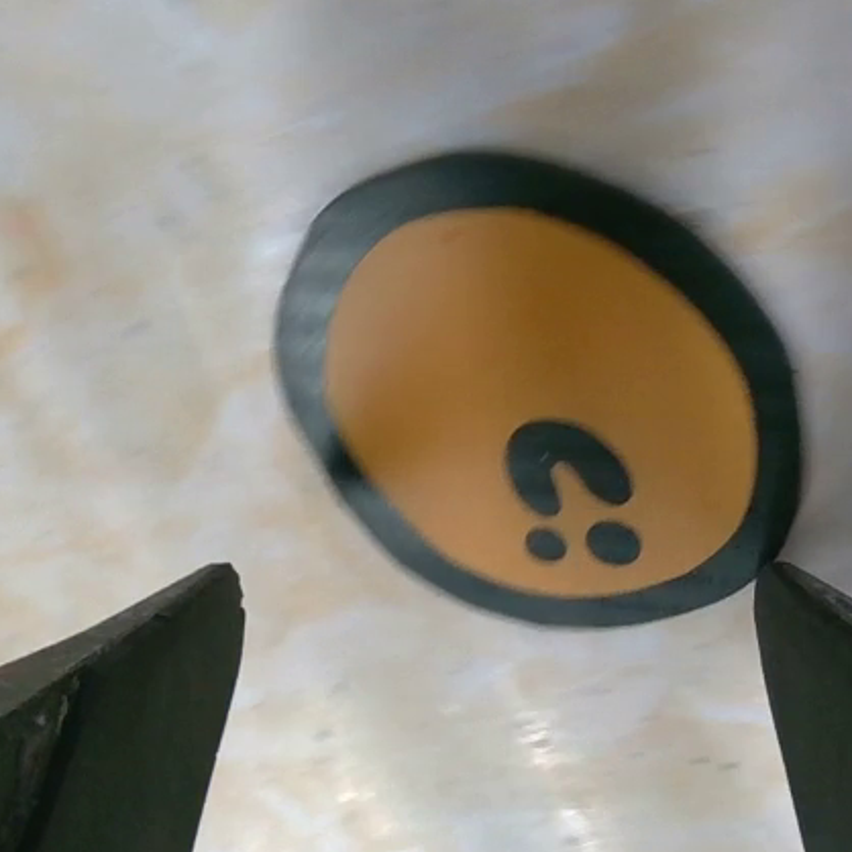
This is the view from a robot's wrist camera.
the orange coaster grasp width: 9.1 centimetres
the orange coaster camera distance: 14.2 centimetres
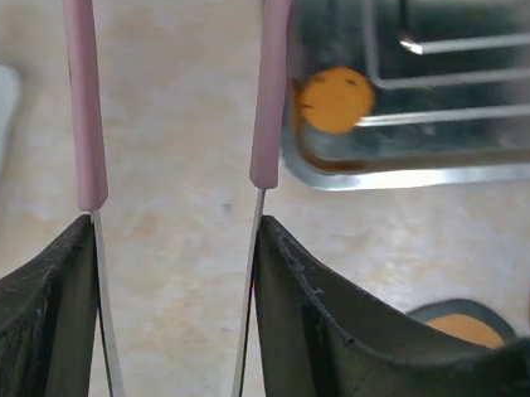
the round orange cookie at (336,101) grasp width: 4.5 centimetres
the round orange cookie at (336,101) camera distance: 35.0 centimetres
